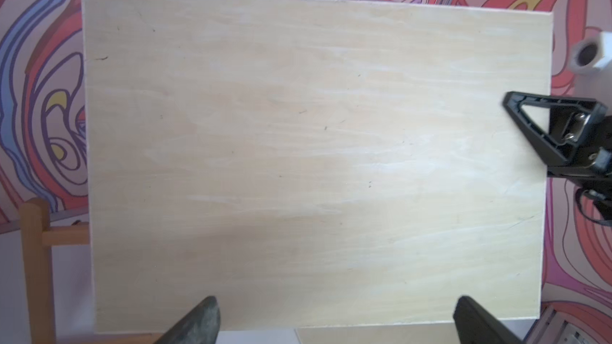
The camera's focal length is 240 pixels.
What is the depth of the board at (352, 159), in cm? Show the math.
Physical size ≈ 42.9 cm
Opposite edges: (88, 159), (539, 159)
Size in the image = 539 - 88 = 451 px
Distance = focal length · physical size / size in the image = 240 · 42.9 / 451 = 22.8 cm
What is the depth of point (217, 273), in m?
0.227
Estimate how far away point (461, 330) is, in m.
0.092
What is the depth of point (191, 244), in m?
0.224
